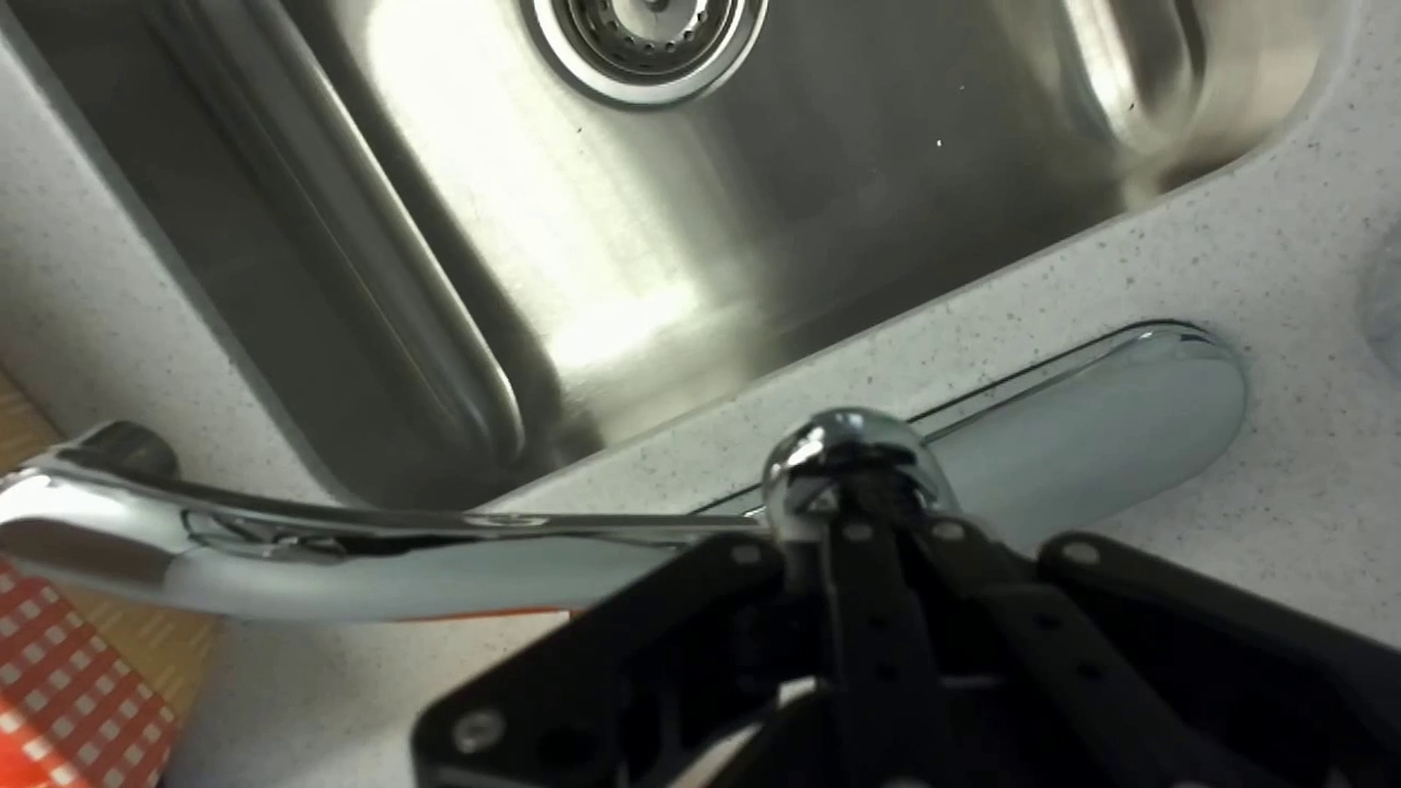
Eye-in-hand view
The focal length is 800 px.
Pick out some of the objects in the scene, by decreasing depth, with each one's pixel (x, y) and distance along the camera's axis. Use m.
1. stainless steel sink: [470, 253], 0.421 m
2. metal sink strainer: [633, 53], 0.403 m
3. red checkered box: [71, 706], 0.237 m

